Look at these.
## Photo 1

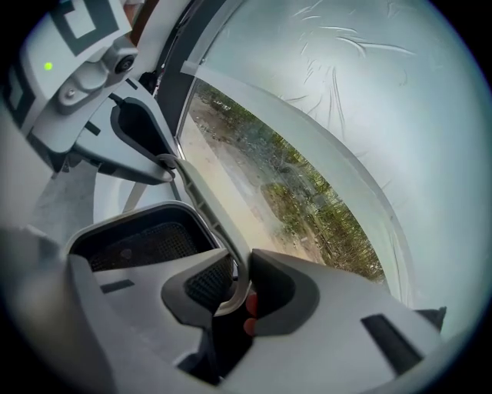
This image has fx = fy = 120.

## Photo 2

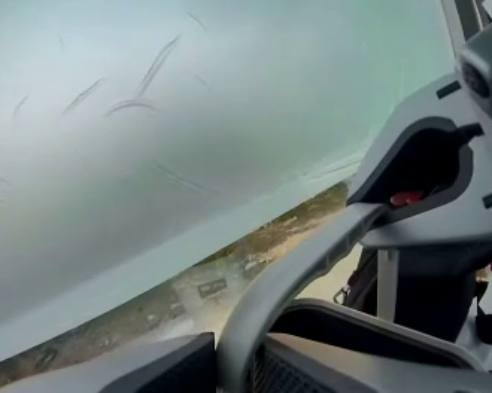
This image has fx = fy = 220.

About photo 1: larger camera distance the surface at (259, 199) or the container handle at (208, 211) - the surface at (259, 199)
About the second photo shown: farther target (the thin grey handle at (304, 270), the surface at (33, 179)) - the surface at (33, 179)
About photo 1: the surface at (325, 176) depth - 0.138 metres
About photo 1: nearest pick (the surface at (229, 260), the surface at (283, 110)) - the surface at (229, 260)
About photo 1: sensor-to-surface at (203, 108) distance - 0.450 metres
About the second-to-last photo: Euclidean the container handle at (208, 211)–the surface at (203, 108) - 0.570 metres
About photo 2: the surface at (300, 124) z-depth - 0.321 metres
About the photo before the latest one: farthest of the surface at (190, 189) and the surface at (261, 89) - the surface at (261, 89)
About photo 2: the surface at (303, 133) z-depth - 0.326 metres
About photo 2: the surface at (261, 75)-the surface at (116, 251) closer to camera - the surface at (116, 251)
